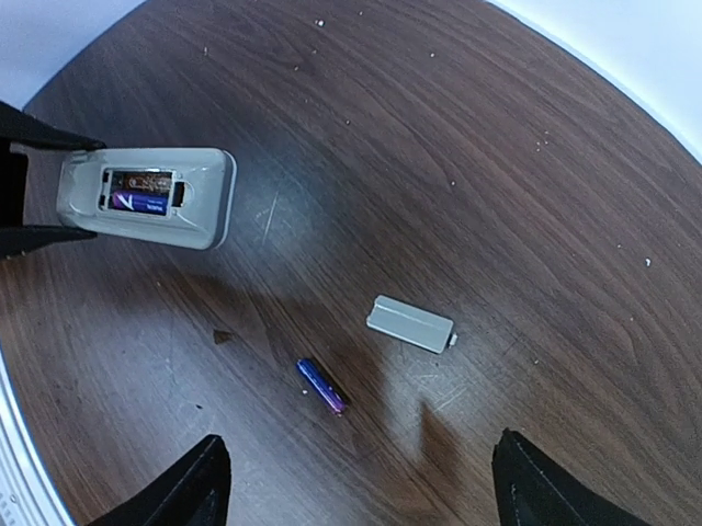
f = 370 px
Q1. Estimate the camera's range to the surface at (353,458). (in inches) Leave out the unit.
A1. 8.9

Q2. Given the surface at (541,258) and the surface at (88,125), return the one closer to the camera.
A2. surface at (541,258)

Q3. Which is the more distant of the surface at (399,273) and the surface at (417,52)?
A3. surface at (417,52)

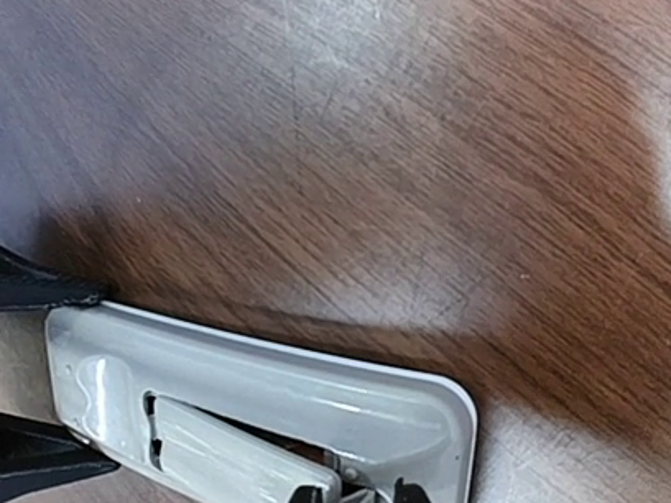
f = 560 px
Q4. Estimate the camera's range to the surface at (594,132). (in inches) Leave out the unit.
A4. 3.9

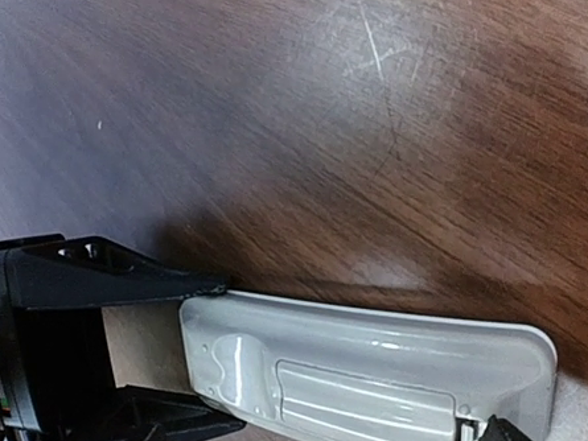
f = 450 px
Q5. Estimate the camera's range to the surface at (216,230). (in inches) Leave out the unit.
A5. 6.8

